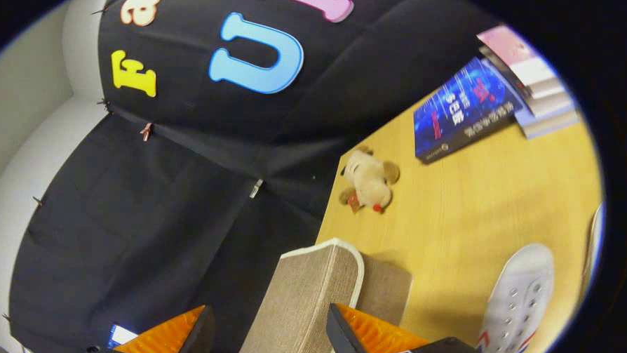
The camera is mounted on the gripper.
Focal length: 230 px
Please tell me the depth of the beige fabric storage box at pixel (x=308, y=319) as seen from the camera.
a: 0.14 m
b: 0.26 m
b
Please tell me the depth of the spot at (x=158, y=205) as seen from the camera.
a: 1.47 m
b: 1.01 m
b
Please tell me the depth of the spot at (x=110, y=307) as seen from the camera.
a: 0.58 m
b: 0.99 m
a
Please tell me the depth of the spot at (x=381, y=332) as seen from the camera.
a: 0.20 m
b: 0.09 m
b
Please tell me the depth of the spot at (x=295, y=285) as seen from the camera.
a: 0.35 m
b: 0.72 m
c: 0.50 m
a
Please tell me the depth of the spot at (x=261, y=198) as seen from the camera.
a: 1.23 m
b: 2.11 m
c: 6.23 m
d: 3.63 m
a
